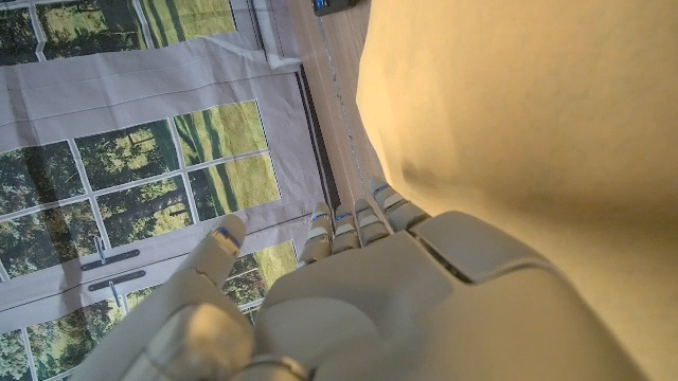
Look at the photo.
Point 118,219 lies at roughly 52 centimetres from the camera.
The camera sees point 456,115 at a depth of 13 centimetres.
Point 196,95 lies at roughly 54 centimetres from the camera.
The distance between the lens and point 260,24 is 57 centimetres.
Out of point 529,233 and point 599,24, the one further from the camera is point 529,233.
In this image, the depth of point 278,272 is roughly 58 centimetres.
